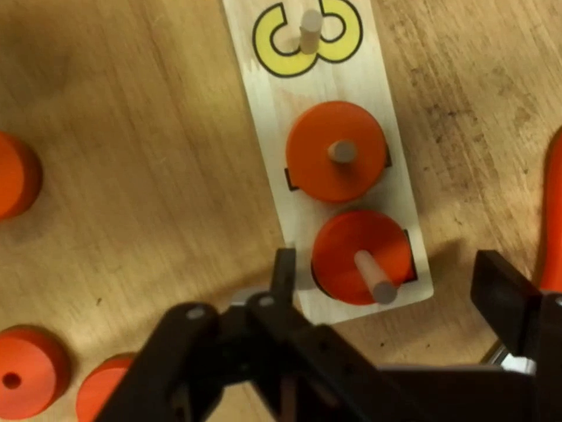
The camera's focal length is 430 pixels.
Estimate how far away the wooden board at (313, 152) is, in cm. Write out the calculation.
True size ~ 5.5 cm
Edge pixels: (265, 165), (398, 131)
Size in pixels = sqrt((398 - 265)**2 + (165 - 131)**2) = 137 px
Depth = focal length * true size / size in pixels = 430 * 5.5 / 137 = 17.3 cm
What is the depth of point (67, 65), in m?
0.17
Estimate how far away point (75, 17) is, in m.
0.16
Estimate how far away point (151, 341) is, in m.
0.10
